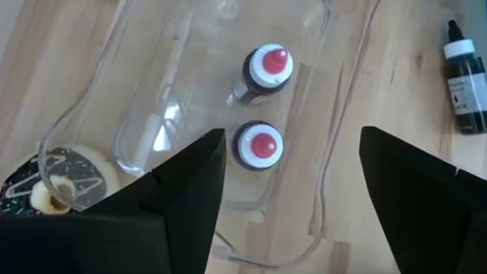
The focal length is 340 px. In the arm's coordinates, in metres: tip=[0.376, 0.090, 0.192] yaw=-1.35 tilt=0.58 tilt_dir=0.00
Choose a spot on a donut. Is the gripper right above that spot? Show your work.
Donut: pixel (81, 174)
Going straight down, the gripper lands at: (262, 152)
Gap right in the picture ≈ -0.129 m
Gap up in the picture ≈ -0.016 m
Picture right, in the arm's axes = (cos(yaw), sin(yaw)) = (cos(-1.35), sin(-1.35)) = (0.219, -0.976)
Picture up, in the arm's axes = (-sin(yaw), cos(yaw)) = (0.976, 0.219)
Move = gap right · picture right + gap up · picture up = -0.129 · (0.219, -0.976) + (-0.016) · (0.976, 0.219) = (-0.044, 0.122) m
New position = tip + move = (0.376, 0.090) + (-0.044, 0.122) = (0.332, 0.212) m
Length of the move = √((-0.044)² + 0.122²) = 0.130 m
Lined up (within 0.02 m)? 0.130 ≥ 0.02, so no
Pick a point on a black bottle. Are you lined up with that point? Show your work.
Black bottle: pixel (478, 122)
Going straight down, the gripper lands at: (262, 152)
Gap right in the picture ≈ 0.224 m
Gap up in the picture ≈ 0.033 m
Picture right, in the arm's axes = (cos(yaw), sin(yaw)) = (cos(-1.35), sin(-1.35)) = (0.219, -0.976)
Picture up, in the arm's axes = (-sin(yaw), cos(yaw)) = (0.976, 0.219)
Move = gap right · picture right + gap up · picture up = 0.224 · (0.219, -0.976) + 0.033 · (0.976, 0.219) = (0.081, -0.211) m
New position = tip + move = (0.376, 0.090) + (0.081, -0.211) = (0.457, -0.121) m
Length of the move = √(0.081² + (-0.211)²) = 0.226 m
Lined up (within 0.02 m)? 0.226 ≥ 0.02, so no
